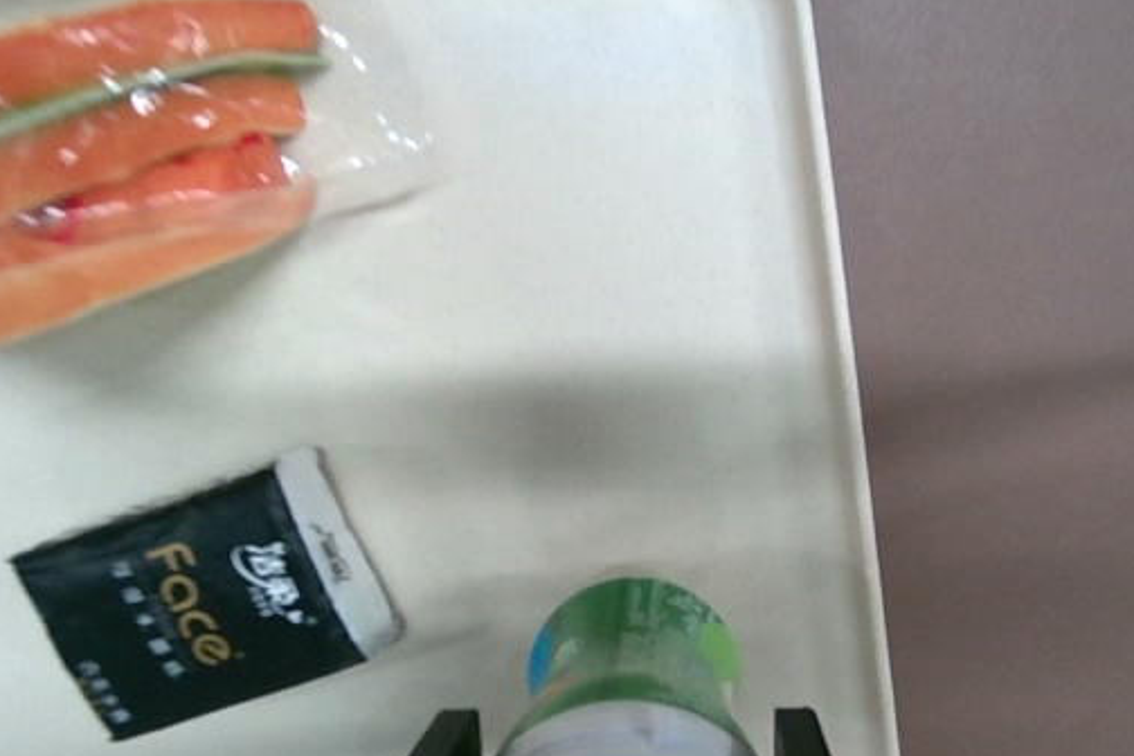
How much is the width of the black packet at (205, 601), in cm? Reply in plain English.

roughly 5.2 cm

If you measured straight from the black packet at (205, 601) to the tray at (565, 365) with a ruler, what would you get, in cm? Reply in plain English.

Roughly 10.5 cm.

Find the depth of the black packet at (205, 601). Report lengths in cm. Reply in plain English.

The depth is 21.1 cm.

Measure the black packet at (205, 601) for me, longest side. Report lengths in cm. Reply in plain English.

About 7.7 cm, I think.

